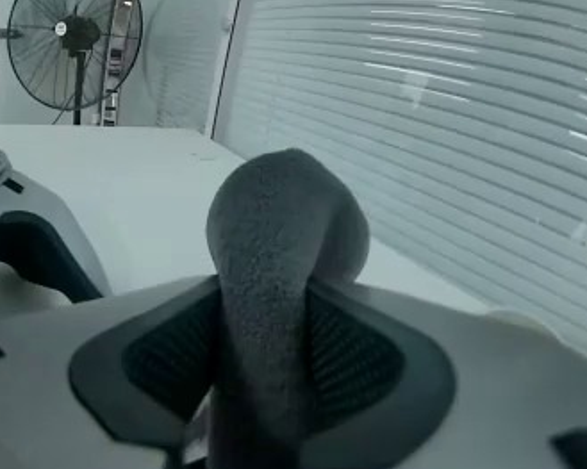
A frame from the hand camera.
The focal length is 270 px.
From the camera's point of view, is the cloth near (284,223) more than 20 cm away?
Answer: No
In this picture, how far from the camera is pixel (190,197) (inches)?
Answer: 13.8 in
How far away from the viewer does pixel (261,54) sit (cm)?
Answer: 46.3 cm
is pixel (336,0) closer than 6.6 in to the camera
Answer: No
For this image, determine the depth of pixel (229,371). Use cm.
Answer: 9.7 cm
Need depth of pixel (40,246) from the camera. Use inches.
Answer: 5.0 in
